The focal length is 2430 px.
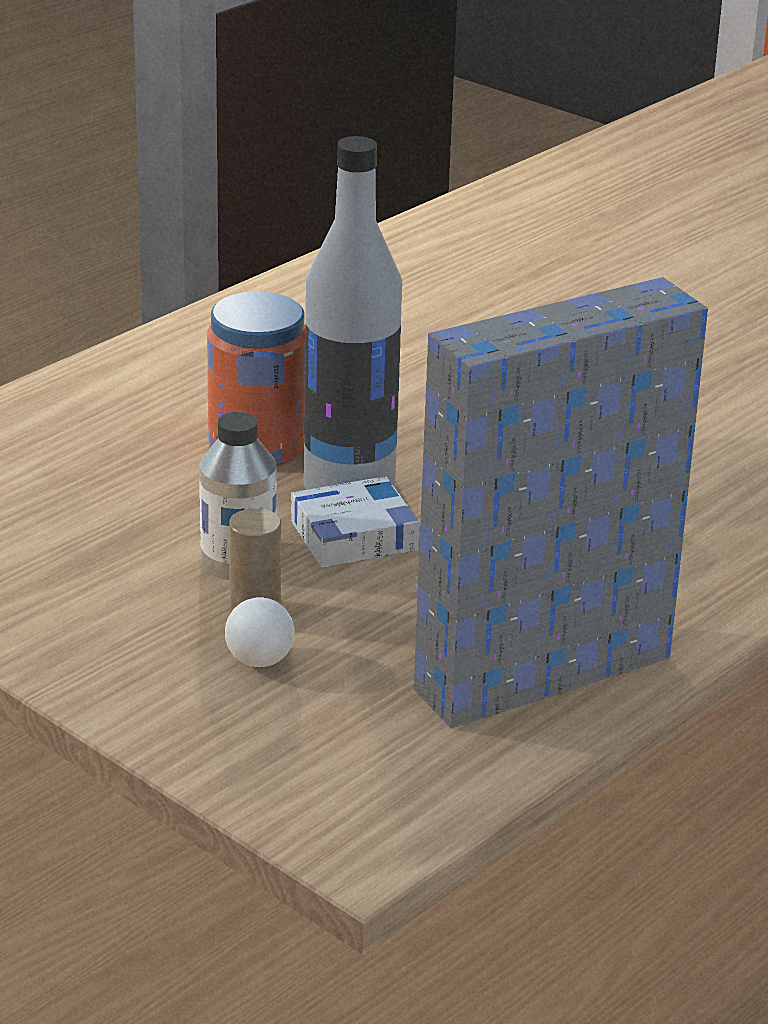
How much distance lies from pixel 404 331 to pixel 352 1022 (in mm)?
914

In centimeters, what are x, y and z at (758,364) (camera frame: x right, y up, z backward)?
(34.0, 13.4, -220.4)

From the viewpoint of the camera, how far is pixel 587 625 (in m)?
1.743

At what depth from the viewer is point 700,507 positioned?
199.0 centimetres

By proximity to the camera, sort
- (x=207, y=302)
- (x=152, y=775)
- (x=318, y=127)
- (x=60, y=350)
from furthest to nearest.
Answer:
(x=60, y=350) > (x=318, y=127) > (x=207, y=302) > (x=152, y=775)

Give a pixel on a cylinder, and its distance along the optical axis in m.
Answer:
(254, 556), 1.793 m

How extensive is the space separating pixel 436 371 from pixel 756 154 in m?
1.103

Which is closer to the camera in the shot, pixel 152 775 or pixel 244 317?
pixel 152 775

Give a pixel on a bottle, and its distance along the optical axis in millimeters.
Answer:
(232,486), 1835 millimeters

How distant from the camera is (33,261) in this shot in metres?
4.403

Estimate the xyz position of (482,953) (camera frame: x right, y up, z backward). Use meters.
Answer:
(0.116, -0.521, -2.868)

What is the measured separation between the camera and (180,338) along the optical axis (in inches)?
87.27

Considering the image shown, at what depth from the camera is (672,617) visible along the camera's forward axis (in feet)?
5.854

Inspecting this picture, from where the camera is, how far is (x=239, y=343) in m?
1.962

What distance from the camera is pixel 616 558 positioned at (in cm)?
172.5

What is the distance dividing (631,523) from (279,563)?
0.893 ft

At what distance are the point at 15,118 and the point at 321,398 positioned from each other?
10.464 ft

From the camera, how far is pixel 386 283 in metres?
1.886
